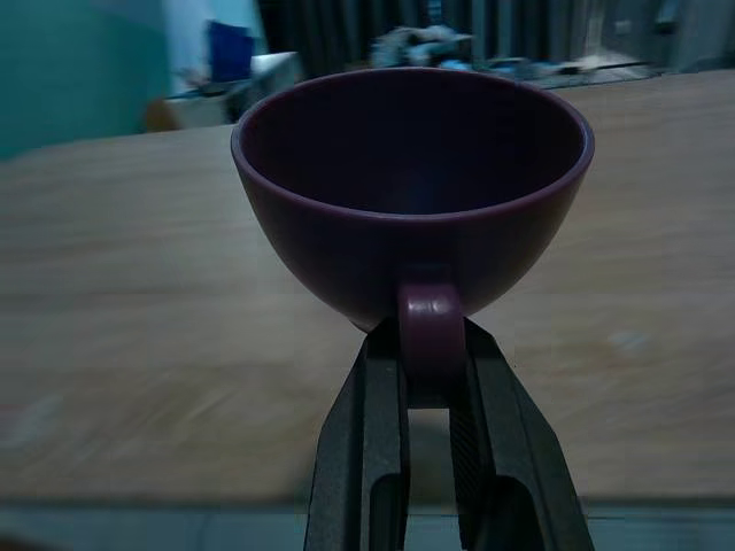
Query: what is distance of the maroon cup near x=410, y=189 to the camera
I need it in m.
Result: Its depth is about 0.178 m.
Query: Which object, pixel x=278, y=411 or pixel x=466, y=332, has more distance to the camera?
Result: Pixel x=278, y=411, it's more distant.
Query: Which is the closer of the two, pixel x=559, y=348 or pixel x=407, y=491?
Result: Should be pixel x=407, y=491.
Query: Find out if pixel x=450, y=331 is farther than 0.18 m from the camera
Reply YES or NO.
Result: NO
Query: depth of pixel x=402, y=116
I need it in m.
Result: 0.168 m or so.
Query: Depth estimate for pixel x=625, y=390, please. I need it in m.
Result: I'd say 0.165 m.
